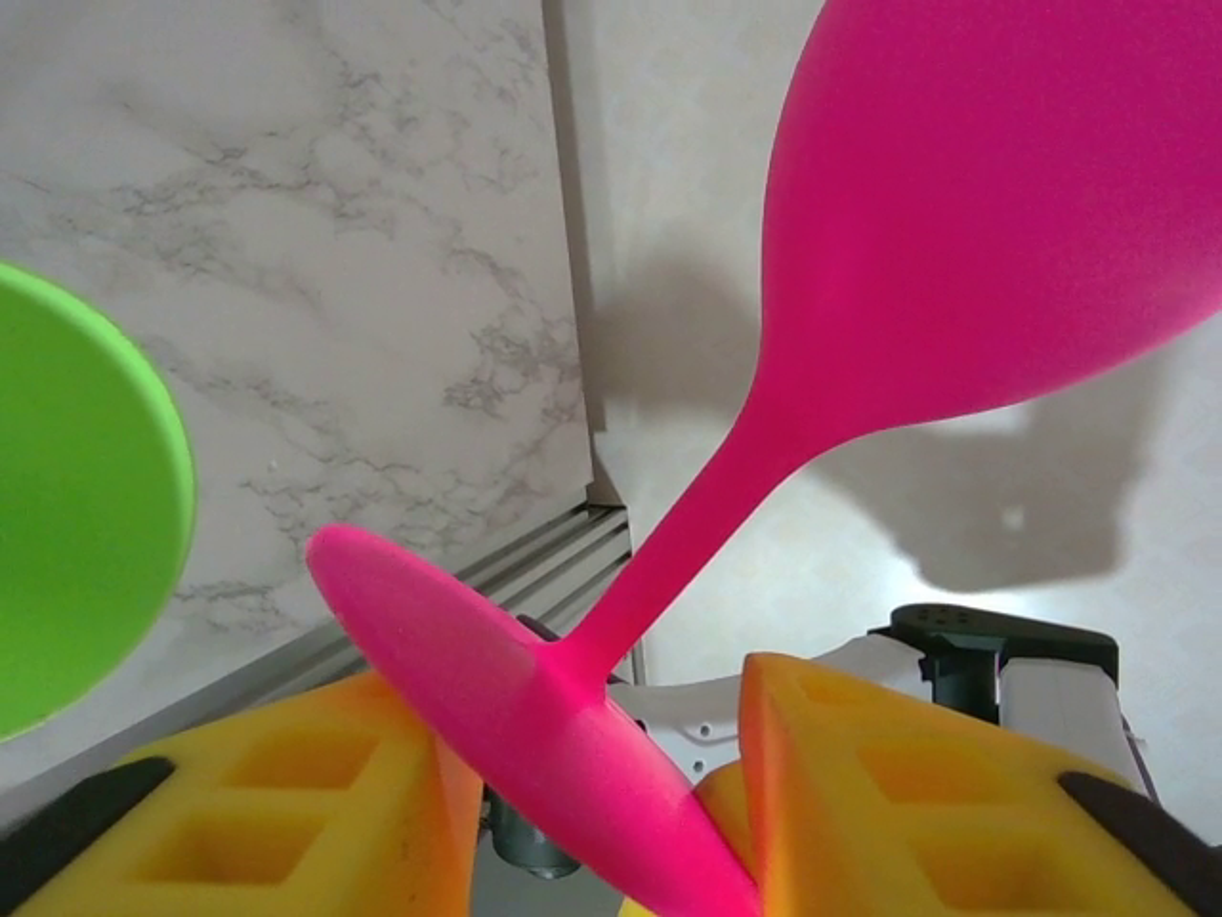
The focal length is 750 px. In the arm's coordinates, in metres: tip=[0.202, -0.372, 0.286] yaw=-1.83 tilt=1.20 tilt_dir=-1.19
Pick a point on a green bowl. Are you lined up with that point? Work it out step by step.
Green bowl: pixel (96, 449)
Where the gripper would land if lowered vertically: (100, 620)
Error right in the image ~ 0.000 m
Error up in the image ~ 0.034 m
Image right, in the arm's axes = (cos(yaw), sin(yaw)) = (cos(-1.83), sin(-1.83)) = (-0.256, -0.967)
Image up, in the arm's axes = (-sin(yaw), cos(yaw)) = (0.967, -0.256)
Move = error right * image right + error up * image up = 0.000 * (-0.256, -0.967) + 0.034 * (0.967, -0.256) = (0.033, -0.009) m
New position = tip + move = (0.202, -0.372) + (0.033, -0.009) = (0.235, -0.381) m
Distance to move = sqrt(0.033**2 + (-0.009)**2) = 0.034 m
Lined up (within 0.02 m)? 0.034 >= 0.02, so no
